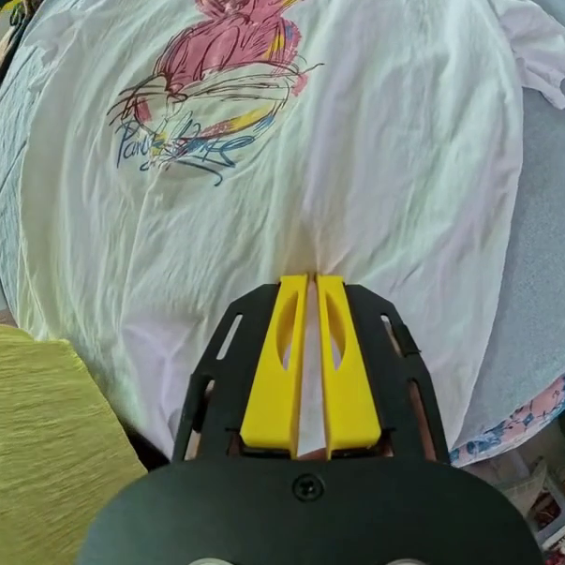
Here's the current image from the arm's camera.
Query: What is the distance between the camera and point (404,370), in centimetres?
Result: 7.0 cm
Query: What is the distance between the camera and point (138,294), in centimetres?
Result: 19.2 cm
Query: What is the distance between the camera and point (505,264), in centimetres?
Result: 14.4 cm
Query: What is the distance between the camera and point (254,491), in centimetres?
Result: 4.4 cm
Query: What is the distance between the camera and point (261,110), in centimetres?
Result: 16.5 cm
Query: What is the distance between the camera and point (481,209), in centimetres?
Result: 13.8 cm
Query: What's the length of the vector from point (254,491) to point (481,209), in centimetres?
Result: 19.1 cm
